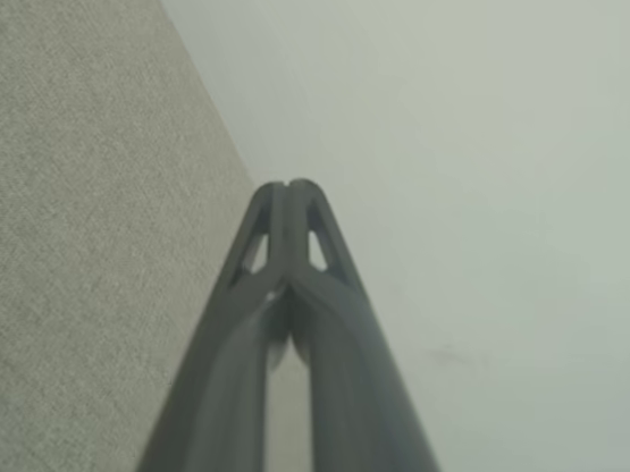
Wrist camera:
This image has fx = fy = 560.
Give me the depth of the surface at <615, 109>. [cm] A rough figure will do.
=> 63
What depth would a depth sensor at the camera report for the surface at <209, 208> (cm)? A rough figure will do.
=> 35
Guess how far the surface at <371, 219> is from the lens. [cm] A rough figure will do.
=> 75
